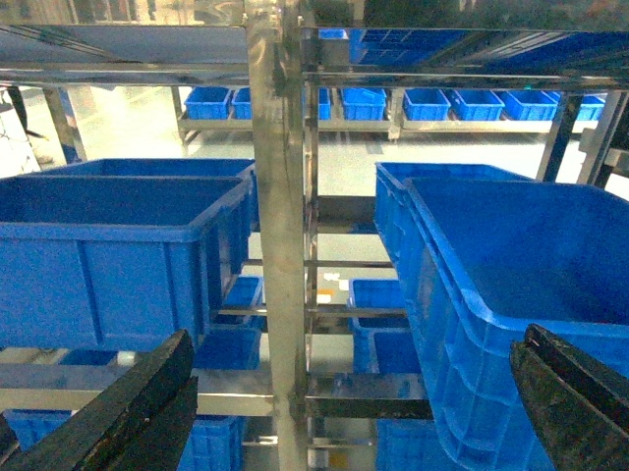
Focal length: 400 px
Am I to the right of the crate at pixel column 114, row 264, meaning I should slide left? yes
What's the camera's distance to the crate at pixel column 114, row 264? Roughly is fine. 18 in
